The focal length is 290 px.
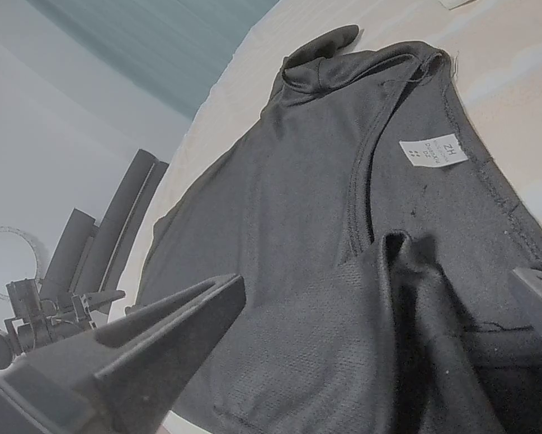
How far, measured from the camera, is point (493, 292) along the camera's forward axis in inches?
3.57

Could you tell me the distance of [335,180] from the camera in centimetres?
20.0

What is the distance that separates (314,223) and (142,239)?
27.66 inches

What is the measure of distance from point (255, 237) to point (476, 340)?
0.655ft

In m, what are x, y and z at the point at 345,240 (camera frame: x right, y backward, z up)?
(0.043, -0.169, -0.015)

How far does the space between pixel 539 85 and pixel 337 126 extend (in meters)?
0.155

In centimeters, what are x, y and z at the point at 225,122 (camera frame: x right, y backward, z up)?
(-9.9, -58.7, 18.6)

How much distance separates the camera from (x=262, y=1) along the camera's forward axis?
1418 millimetres

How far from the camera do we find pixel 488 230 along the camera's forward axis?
0.328ft

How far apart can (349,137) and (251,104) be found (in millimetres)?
327

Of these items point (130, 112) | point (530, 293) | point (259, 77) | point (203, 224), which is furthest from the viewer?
point (130, 112)

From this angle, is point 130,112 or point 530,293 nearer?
point 530,293

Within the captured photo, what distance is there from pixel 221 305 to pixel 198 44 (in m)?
2.172

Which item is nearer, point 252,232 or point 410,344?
point 410,344

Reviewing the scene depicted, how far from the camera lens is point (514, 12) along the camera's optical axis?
106 mm

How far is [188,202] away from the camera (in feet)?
1.660

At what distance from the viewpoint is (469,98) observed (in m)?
0.126

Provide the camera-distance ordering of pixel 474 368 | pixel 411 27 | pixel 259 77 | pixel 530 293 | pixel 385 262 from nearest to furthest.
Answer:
1. pixel 530 293
2. pixel 474 368
3. pixel 385 262
4. pixel 411 27
5. pixel 259 77

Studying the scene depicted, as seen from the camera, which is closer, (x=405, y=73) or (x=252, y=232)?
(x=405, y=73)

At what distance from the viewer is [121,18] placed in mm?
1759

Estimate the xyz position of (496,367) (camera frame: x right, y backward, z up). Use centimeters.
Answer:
(7.0, -7.8, -5.8)

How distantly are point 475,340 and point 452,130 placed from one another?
10.5 centimetres

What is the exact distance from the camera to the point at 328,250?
0.593ft
